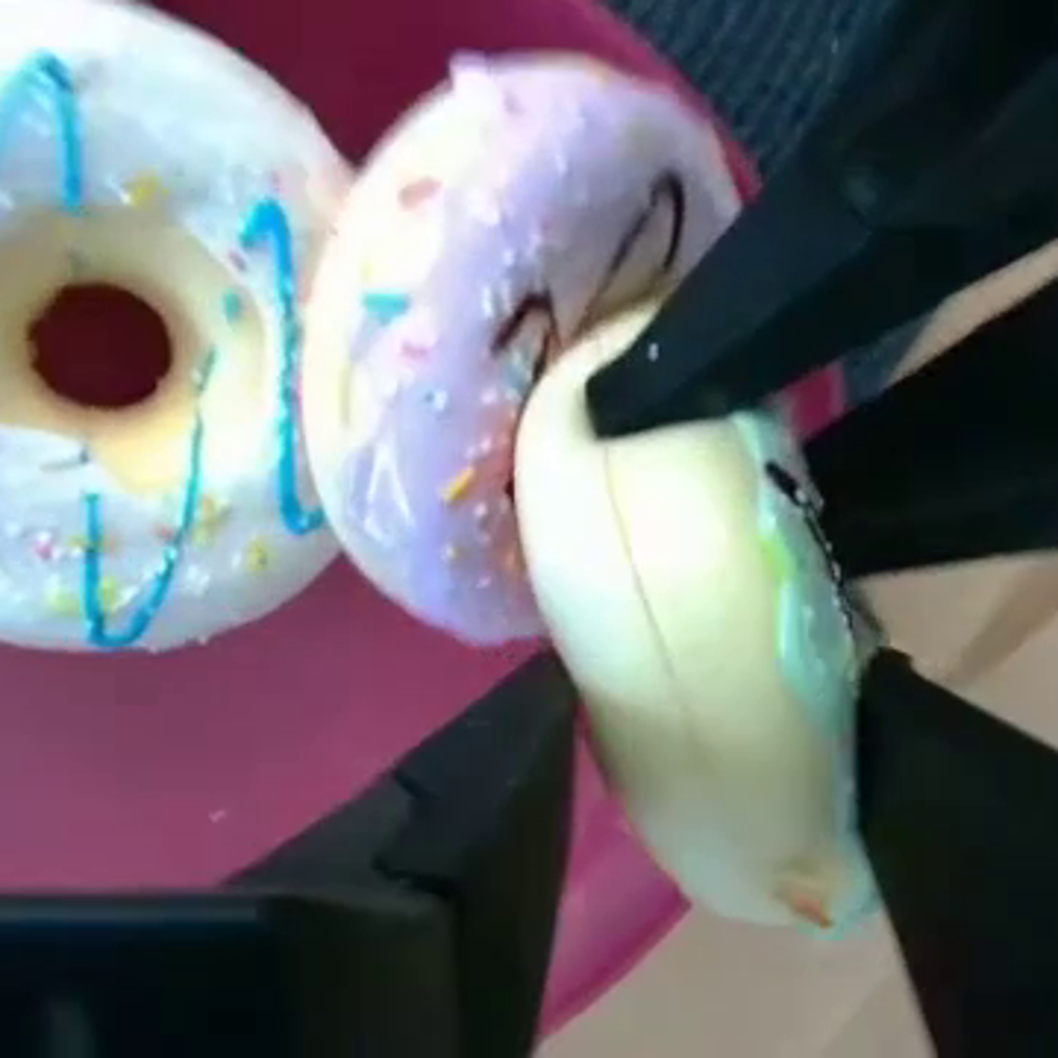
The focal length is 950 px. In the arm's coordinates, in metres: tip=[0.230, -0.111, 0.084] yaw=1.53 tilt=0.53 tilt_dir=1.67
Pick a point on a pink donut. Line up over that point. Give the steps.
Pink donut: at (439, 324)
Where the gripper would land: (726, 702)
Offset right in the image ≈ -0.027 m
Offset up in the image ≈ 0.043 m
Image right, in the arm's axes = (cos(yaw), sin(yaw)) = (cos(1.53), sin(1.53)) = (0.041, 0.999)
Image up, in the arm's axes = (-sin(yaw), cos(yaw)) = (-0.999, 0.041)
Move = offset right · image right + offset up · image up = -0.027 · (0.041, 0.999) + 0.043 · (-0.999, 0.041) = (-0.044, -0.025) m
Goal = tip + move = (0.230, -0.111) + (-0.044, -0.025) = (0.186, -0.136) m
Length of the move = √((-0.044)² + (-0.025)²) = 0.051 m
Lined up to begin with (within 0.02 m)? 0.051 ≥ 0.02, so no
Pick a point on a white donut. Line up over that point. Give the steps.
White donut: at (1, 351)
Where the gripper would land: (726, 702)
Offset right in the image ≈ -0.068 m
Offset up in the image ≈ 0.039 m
Image right, in the arm's axes = (cos(yaw), sin(yaw)) = (cos(1.53), sin(1.53)) = (0.041, 0.999)
Image up, in the arm's axes = (-sin(yaw), cos(yaw)) = (-0.999, 0.041)
Move = offset right · image right + offset up · image up = -0.068 · (0.041, 0.999) + 0.039 · (-0.999, 0.041) = (-0.042, -0.066) m
Goal = tip + move = (0.230, -0.111) + (-0.042, -0.066) = (0.188, -0.177) m
Length of the move = √((-0.042)² + (-0.066)²) = 0.078 m
Lined up to begin with (within 0.02 m)? 0.078 ≥ 0.02, so no
